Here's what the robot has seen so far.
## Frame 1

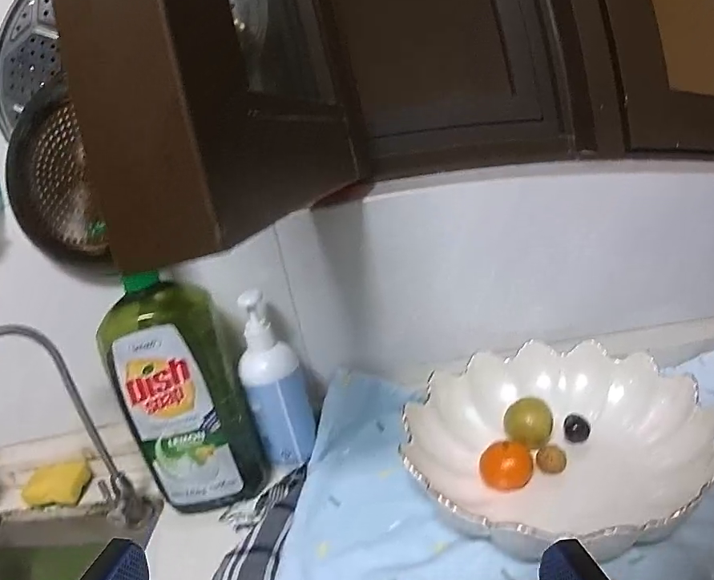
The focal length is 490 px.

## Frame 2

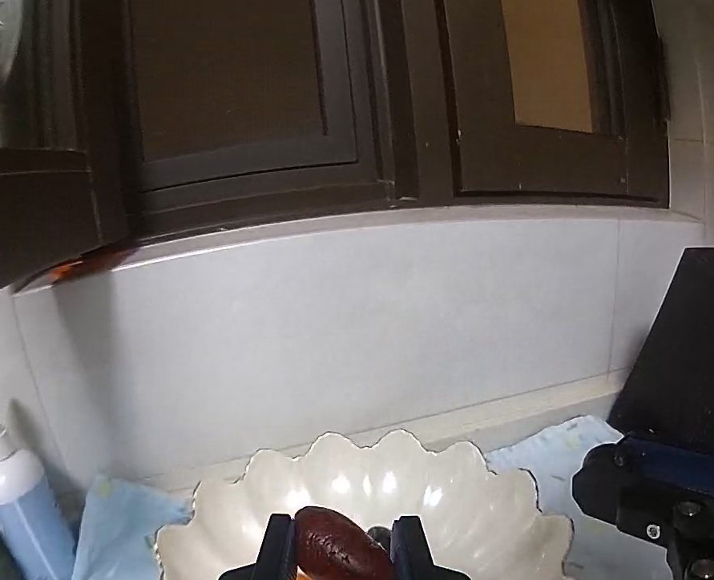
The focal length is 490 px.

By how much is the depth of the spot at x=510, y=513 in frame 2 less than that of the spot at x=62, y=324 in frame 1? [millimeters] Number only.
174
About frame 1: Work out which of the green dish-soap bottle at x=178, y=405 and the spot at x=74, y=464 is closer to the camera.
green dish-soap bottle at x=178, y=405
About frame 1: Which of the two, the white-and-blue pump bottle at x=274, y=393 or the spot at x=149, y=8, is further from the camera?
white-and-blue pump bottle at x=274, y=393
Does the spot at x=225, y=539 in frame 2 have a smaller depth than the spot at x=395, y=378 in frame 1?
Yes
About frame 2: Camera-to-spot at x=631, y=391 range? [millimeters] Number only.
472
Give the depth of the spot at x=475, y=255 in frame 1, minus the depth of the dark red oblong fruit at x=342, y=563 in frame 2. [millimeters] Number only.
390
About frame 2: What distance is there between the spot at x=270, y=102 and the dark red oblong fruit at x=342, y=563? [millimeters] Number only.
500
